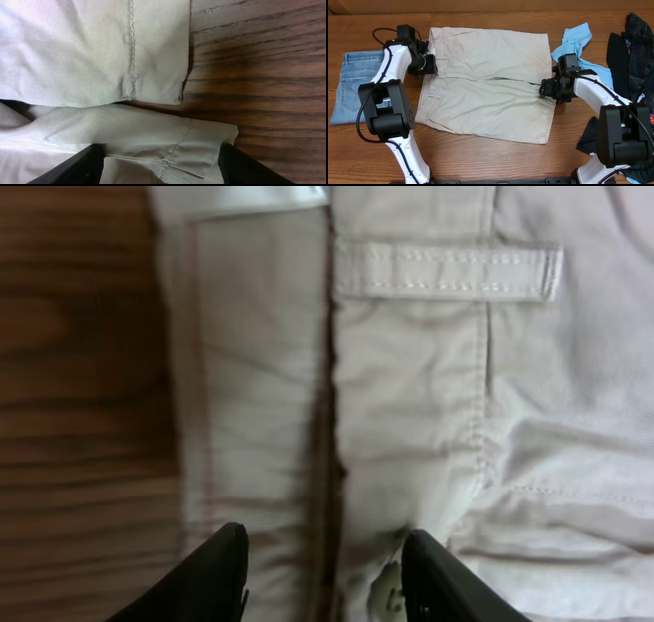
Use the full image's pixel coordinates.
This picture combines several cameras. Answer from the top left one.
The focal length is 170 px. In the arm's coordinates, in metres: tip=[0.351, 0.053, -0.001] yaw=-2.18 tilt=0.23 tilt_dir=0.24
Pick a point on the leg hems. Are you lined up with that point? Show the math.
Leg hems: at (158, 76)
Spot straight below the gripper: (163, 146)
Error right in the picture ≈ -0.003 m
Error up in the picture ≈ 0.042 m
Picture right, in the arm's axes = (cos(yaw), sin(yaw)) = (cos(-2.18), sin(-2.18)) = (-0.572, -0.820)
Picture up, in the arm's axes = (-sin(yaw), cos(yaw)) = (0.820, -0.572)
Move = error right × picture right + error up × picture up = -0.003 × (-0.572, -0.820) + 0.042 × (0.820, -0.572) = (0.036, -0.022) m
New position = tip + move = (0.351, 0.053) + (0.036, -0.022) = (0.387, 0.031) m
Distance to move = √(0.036² + (-0.022)²) = 0.042 m
Lined up (within 0.02 m)? 0.042 ≥ 0.02, so no
